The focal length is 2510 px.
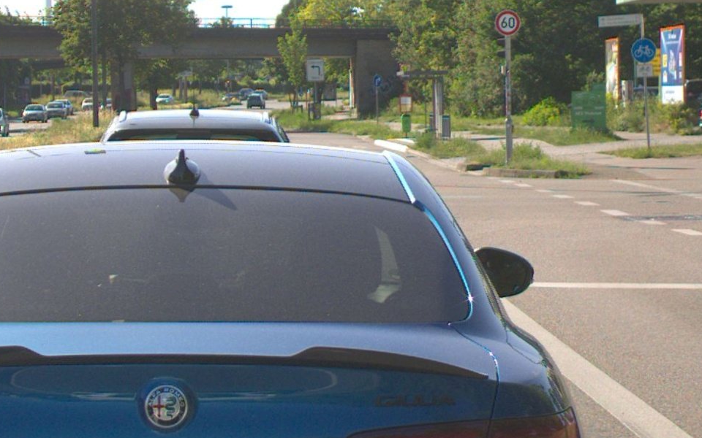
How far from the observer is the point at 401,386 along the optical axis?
4670mm

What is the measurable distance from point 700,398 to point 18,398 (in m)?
9.02

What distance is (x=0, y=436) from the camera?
4.68m

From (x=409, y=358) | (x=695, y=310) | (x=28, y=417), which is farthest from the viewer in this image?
(x=695, y=310)

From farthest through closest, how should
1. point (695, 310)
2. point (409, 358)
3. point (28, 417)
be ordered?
point (695, 310)
point (409, 358)
point (28, 417)

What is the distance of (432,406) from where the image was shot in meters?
4.71

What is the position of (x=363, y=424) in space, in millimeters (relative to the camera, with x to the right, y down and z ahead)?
(23, 381, 4694)

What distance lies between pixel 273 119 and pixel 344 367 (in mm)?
11665

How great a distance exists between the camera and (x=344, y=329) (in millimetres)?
4868

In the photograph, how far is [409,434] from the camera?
4.67 meters

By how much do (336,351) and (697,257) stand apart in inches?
795

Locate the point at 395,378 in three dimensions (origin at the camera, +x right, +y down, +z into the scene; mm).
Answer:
(86, 308, 4871)

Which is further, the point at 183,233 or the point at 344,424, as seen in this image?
the point at 183,233

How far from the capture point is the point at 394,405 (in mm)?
4713

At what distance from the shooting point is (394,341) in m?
4.91

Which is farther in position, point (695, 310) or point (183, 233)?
point (695, 310)

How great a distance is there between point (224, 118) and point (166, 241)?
11105 millimetres

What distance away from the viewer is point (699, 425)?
483 inches

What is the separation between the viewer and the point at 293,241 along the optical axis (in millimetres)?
5267

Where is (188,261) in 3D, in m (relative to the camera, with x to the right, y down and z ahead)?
(-0.31, 0.08, 4.84)

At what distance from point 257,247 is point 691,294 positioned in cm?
1548

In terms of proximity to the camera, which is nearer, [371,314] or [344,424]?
[344,424]

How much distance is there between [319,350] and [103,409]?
49 centimetres
